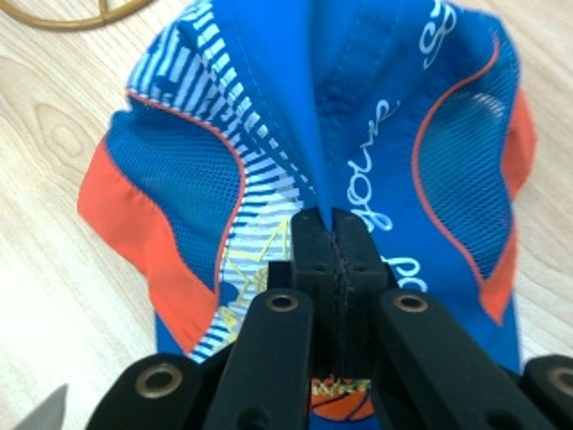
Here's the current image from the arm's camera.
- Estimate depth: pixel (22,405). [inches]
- 7.7 in
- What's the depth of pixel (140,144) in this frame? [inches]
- 6.1 in
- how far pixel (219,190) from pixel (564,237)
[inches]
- 6.4 in
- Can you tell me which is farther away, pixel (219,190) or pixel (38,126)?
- Pixel (38,126)
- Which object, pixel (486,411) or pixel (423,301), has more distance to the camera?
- Pixel (423,301)
